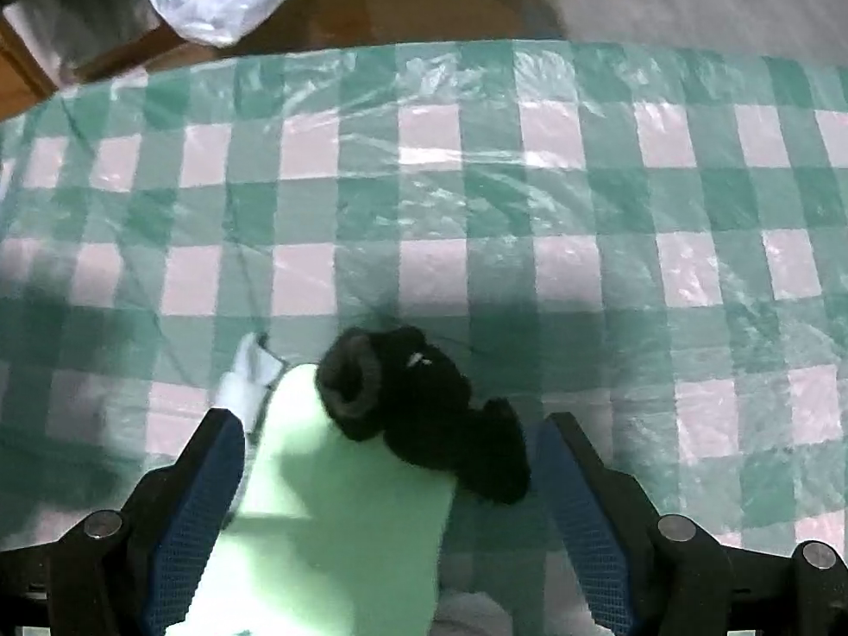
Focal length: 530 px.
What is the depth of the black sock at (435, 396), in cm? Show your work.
Physical size ≈ 4.1 cm
Opposite edges: (406, 462), (452, 360)
Apparent size = √((452 - 406)² + (462 - 360)²) = 112 px
Depth = focal length · physical size / apparent size = 530 · 4.1 / 112 = 19.4 cm
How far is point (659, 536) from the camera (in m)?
0.070
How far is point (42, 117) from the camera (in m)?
0.278
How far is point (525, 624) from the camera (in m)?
0.175
